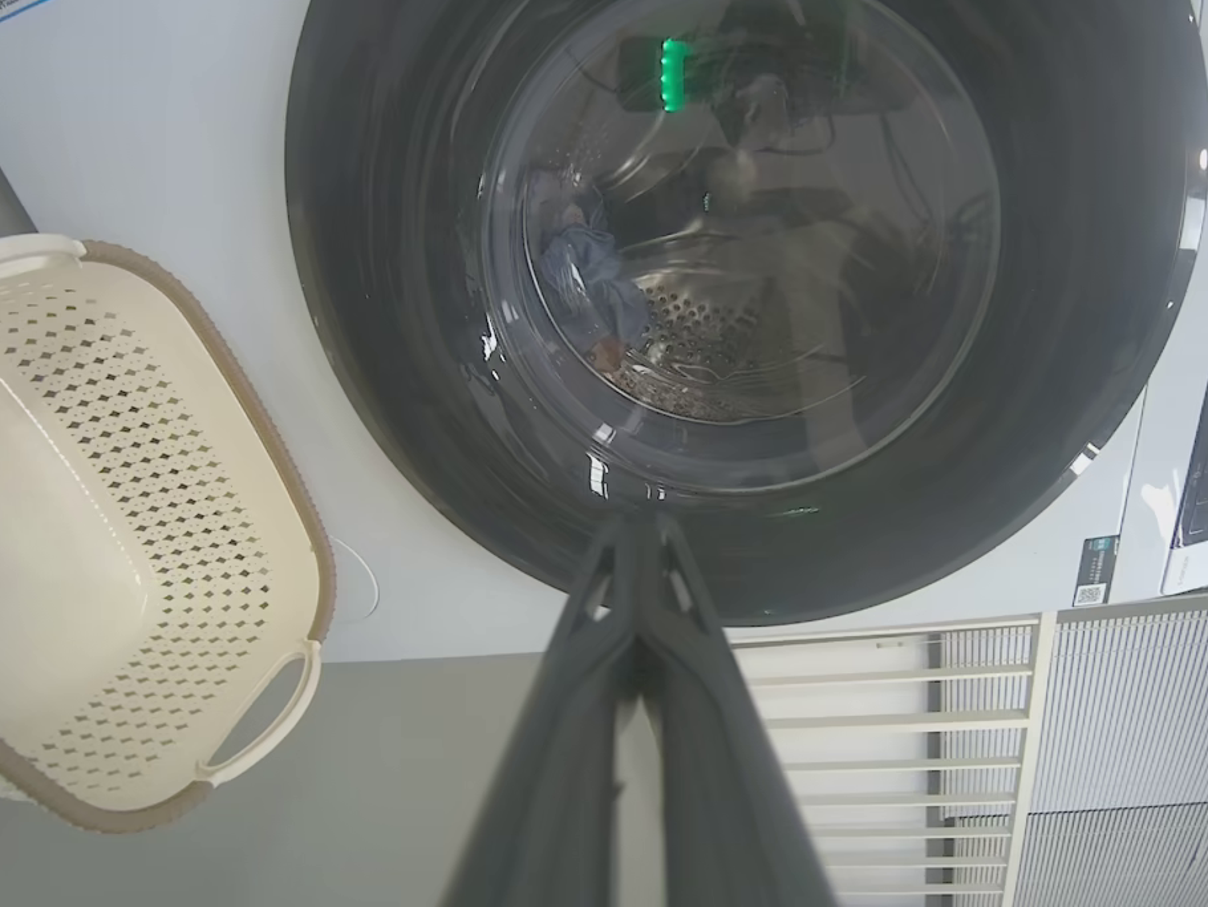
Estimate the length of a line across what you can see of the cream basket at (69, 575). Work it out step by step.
True size: about 28.2 cm
Endpoints: (69, 239), (69, 820)
Size in pixels = 820 - 239 = 581 px
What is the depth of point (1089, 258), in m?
0.32
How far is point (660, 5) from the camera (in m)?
0.32
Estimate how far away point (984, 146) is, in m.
0.33
